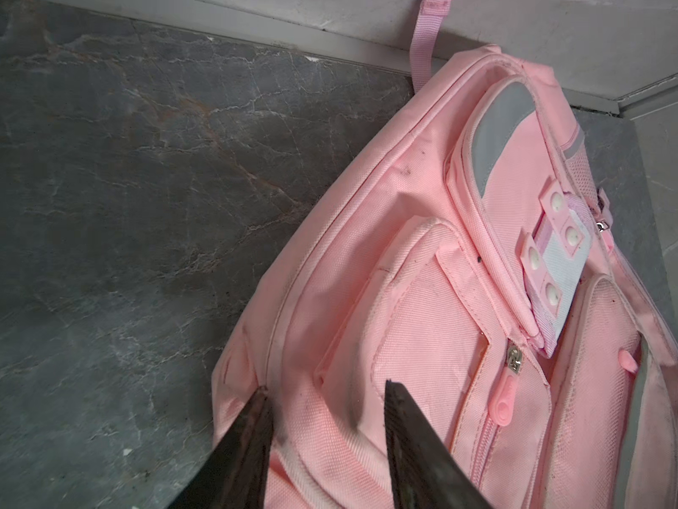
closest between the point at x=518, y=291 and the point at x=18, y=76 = The point at x=18, y=76.
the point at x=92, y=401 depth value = 120 millimeters.
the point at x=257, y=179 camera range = 163 millimeters.
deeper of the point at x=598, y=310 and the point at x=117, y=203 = The point at x=598, y=310.
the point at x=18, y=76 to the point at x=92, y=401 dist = 135 millimeters.
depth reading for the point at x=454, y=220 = 156 millimeters.
